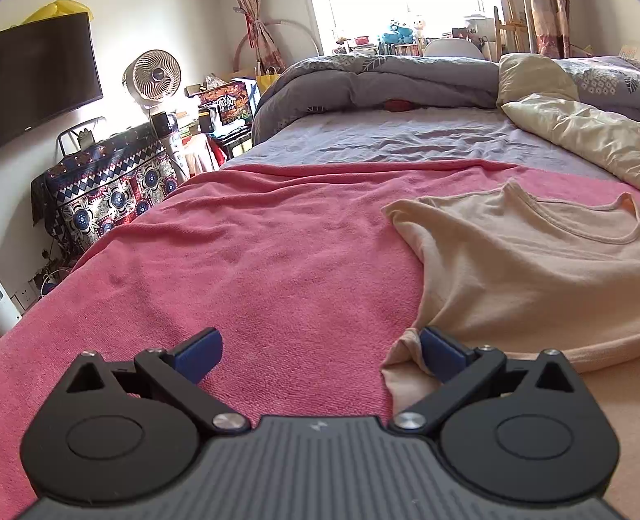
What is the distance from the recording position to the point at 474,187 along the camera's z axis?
11.49 inches

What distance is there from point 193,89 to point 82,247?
1.369 meters

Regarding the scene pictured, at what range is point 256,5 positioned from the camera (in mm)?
1730

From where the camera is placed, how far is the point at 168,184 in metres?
1.319

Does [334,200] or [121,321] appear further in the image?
[334,200]

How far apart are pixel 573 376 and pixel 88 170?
4.457 ft

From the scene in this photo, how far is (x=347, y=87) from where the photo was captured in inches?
31.18

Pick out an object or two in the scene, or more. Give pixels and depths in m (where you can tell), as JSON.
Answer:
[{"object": "grey sheet", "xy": [382, 136]}, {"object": "pink blanket", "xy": [254, 255], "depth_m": 0.242}]

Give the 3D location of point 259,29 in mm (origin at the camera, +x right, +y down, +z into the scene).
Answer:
(-470, -1791, 1863)

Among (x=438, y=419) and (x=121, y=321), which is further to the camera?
(x=121, y=321)

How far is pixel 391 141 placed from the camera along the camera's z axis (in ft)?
1.560

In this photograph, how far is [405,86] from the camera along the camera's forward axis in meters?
0.753

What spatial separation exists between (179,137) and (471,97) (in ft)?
4.302

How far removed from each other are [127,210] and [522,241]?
1.365 m

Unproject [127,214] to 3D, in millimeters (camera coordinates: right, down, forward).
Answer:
(-826, -193, 1123)

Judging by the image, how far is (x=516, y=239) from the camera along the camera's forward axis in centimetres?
19.2

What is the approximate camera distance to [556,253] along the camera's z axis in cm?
17.2

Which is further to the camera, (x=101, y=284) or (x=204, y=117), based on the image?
(x=204, y=117)
